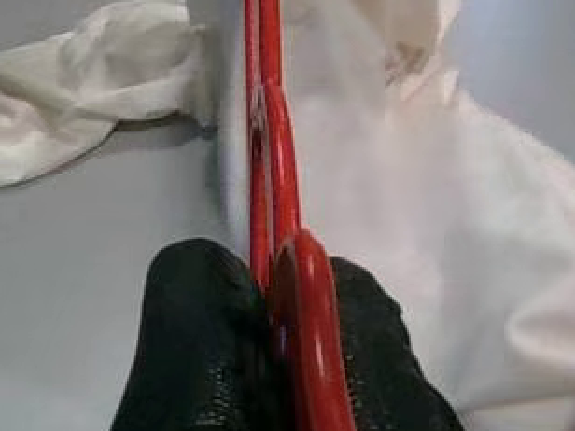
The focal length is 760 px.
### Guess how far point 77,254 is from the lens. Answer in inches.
11.9 in

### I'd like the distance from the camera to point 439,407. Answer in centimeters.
6.8 cm

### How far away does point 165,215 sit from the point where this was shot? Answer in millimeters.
320 mm

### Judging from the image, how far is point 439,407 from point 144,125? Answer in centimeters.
32.8 cm

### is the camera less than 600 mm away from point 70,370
Yes

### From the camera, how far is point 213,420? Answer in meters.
0.062 m

